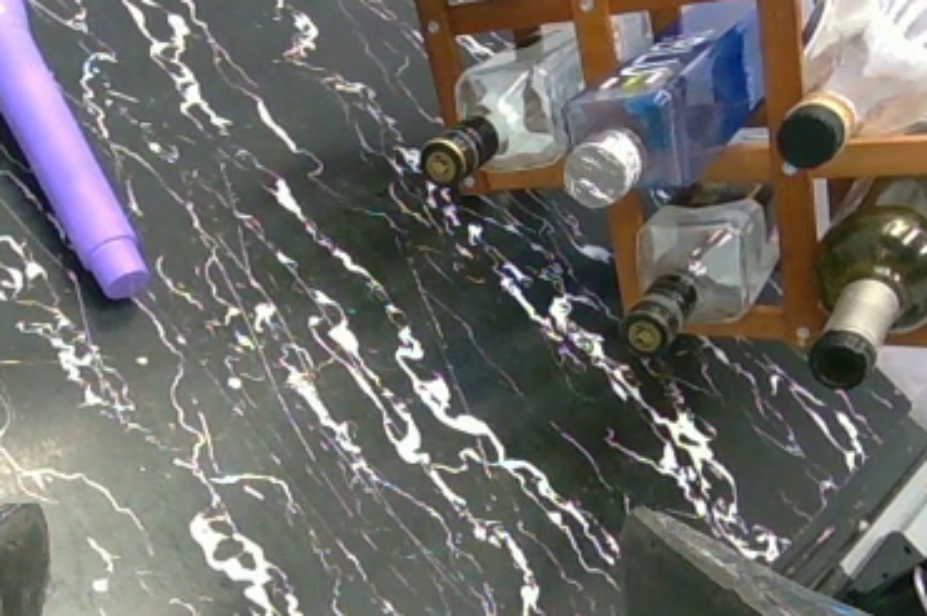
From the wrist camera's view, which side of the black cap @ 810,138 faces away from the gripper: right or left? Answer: right
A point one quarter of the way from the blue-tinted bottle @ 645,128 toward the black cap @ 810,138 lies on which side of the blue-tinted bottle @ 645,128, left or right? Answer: right
